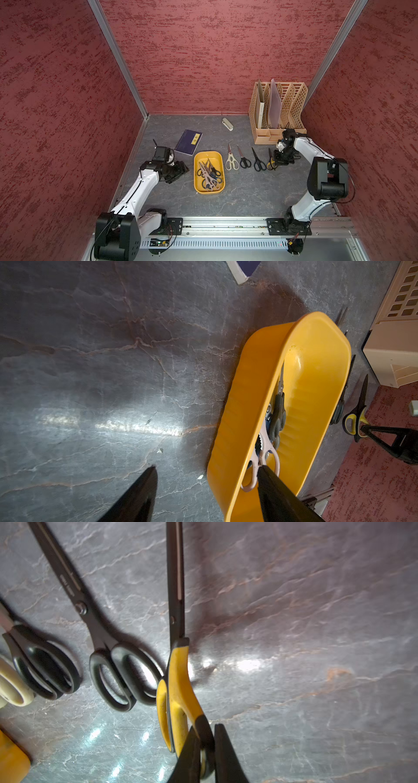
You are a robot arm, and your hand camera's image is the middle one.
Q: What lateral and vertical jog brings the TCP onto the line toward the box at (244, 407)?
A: 3.8 centimeters right, 0.5 centimeters up
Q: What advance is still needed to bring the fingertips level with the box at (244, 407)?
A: 6.5 centimeters
